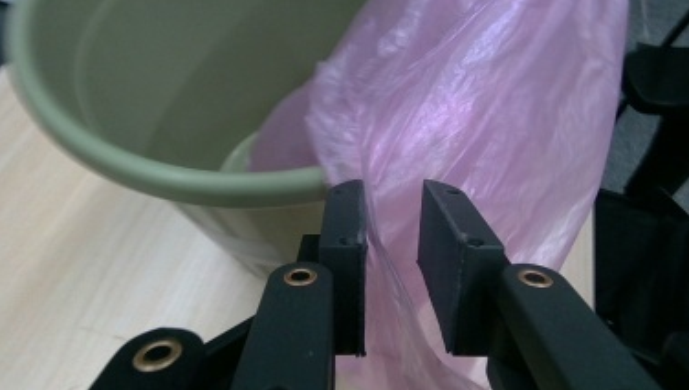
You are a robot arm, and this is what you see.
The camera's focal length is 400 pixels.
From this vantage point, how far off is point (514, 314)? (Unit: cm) Roughly 6.5 centimeters from the viewpoint.
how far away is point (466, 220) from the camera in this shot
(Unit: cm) I'd estimate 8.5 centimeters.
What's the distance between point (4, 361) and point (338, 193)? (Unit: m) I get 0.320 meters.
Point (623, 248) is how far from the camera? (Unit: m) 0.433 meters or so.
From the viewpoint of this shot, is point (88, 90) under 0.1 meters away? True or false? false
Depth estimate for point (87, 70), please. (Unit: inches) Point (87, 70) sits about 7.6 inches away.
